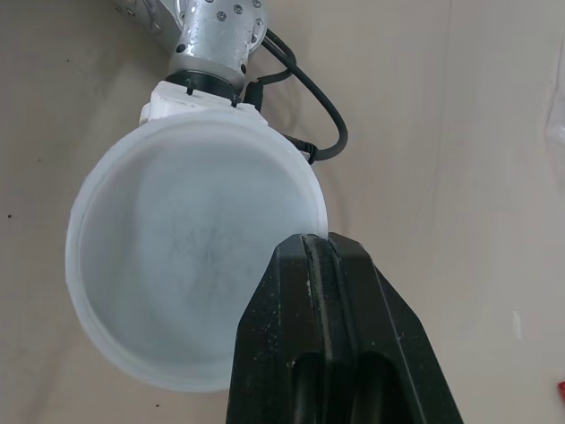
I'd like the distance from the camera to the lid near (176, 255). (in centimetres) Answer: 10.6 cm.
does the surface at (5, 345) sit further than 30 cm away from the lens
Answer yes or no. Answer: No.
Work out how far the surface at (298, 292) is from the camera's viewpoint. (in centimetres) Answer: 6.5 cm.
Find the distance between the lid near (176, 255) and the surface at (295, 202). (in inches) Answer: 1.6 in.
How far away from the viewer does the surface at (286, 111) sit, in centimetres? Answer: 26.4 cm.
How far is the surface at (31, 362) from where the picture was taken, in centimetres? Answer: 17.9 cm.
